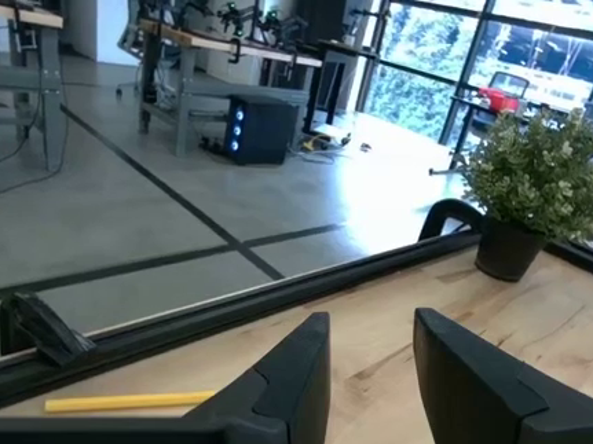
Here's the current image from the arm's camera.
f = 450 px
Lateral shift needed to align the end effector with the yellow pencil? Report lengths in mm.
left 158
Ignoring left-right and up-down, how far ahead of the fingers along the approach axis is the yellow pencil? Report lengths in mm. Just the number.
125
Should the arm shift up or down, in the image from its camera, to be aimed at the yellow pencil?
down
